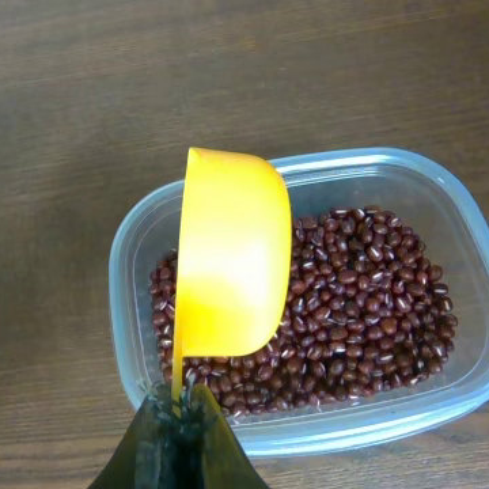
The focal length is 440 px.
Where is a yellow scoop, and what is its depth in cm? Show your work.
Location: (234, 239)
Endpoints: (227, 354), (241, 154)
Size in the image = √((241 - 227)² + (354 - 154)²) = 200 px
True size ≈ 5.4 cm
Distance = focal length × true size / size in the image = 440 × 5.4 / 200 = 11.9 cm
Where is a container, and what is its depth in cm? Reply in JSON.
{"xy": [385, 177], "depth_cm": 20.3}
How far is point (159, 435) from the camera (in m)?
0.07
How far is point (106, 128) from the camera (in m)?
0.31
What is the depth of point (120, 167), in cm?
29.6
